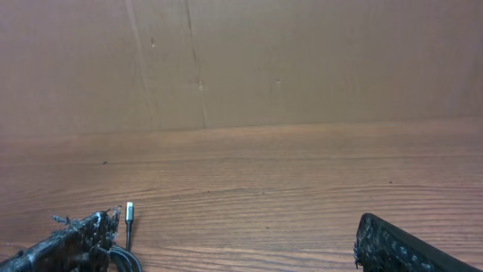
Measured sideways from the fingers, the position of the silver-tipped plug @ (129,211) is 16.2 centimetres to the left.
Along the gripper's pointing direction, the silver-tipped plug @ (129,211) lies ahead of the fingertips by 20.4 centimetres.
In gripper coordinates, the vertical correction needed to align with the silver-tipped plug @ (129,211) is 17.9 centimetres down.
